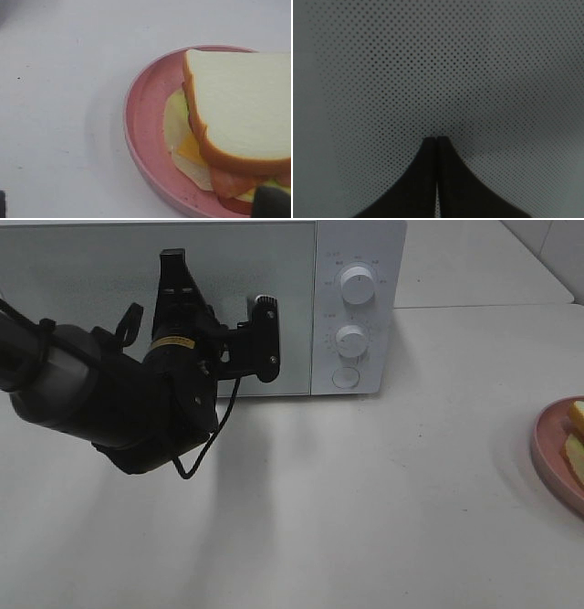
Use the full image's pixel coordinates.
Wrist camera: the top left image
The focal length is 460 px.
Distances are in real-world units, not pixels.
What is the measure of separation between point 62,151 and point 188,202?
0.413ft

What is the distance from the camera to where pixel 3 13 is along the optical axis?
21.60 inches

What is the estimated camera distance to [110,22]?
554 millimetres

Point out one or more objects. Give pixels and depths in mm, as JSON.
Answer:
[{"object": "sandwich", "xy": [247, 115], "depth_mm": 401}, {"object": "round pink plate", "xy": [146, 130], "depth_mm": 437}]

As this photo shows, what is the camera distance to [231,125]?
1.288ft

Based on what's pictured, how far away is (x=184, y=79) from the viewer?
441 mm

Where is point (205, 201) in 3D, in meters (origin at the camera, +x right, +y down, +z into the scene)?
(0.052, 0.080, 0.397)

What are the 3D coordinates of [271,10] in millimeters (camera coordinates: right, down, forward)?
(160, -126, 592)

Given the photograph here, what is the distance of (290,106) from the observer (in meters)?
0.412

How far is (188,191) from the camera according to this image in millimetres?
404

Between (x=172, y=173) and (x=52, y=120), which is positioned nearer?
(x=172, y=173)

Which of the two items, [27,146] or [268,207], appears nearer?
[268,207]

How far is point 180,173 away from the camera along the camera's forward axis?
1.351ft

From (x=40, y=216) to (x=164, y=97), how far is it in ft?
0.548

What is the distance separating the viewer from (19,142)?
0.432 m

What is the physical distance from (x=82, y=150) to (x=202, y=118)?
0.118 metres

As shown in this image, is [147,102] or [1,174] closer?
[1,174]

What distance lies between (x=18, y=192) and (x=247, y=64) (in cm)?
24.4
